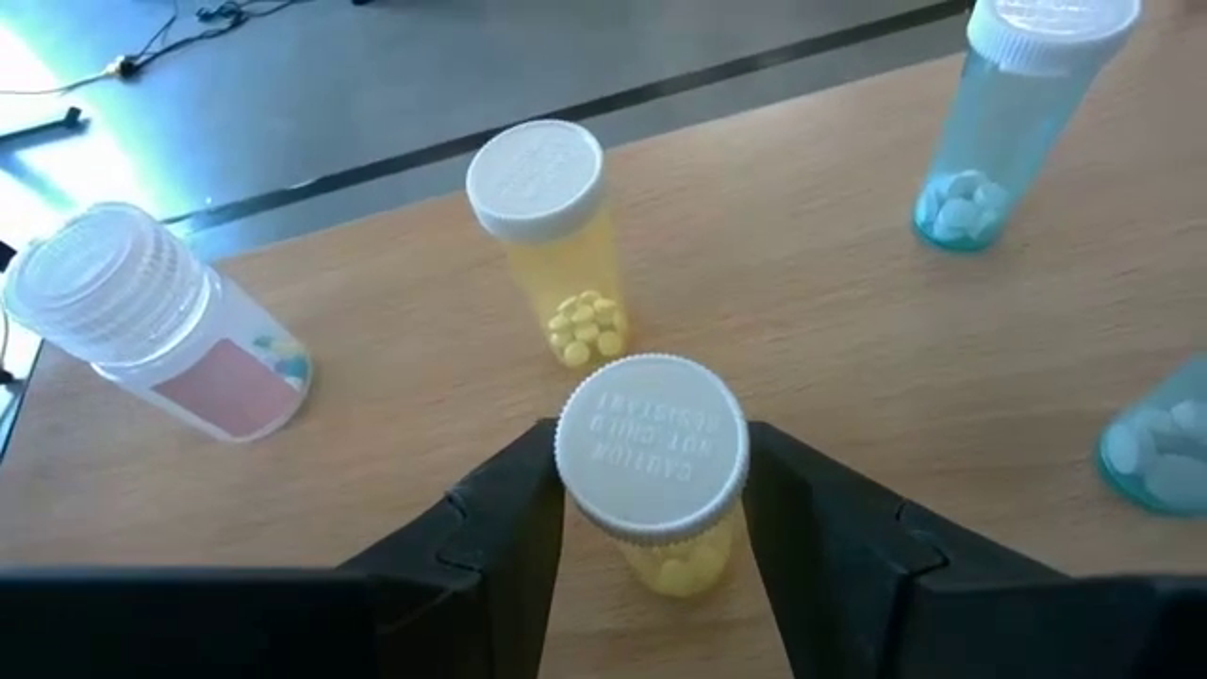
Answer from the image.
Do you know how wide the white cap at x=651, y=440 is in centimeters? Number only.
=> 2.7
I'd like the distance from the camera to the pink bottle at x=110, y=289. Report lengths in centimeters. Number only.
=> 12.4
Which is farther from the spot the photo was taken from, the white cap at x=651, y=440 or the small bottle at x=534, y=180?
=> small bottle
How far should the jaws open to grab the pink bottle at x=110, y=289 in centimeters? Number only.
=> 3.1
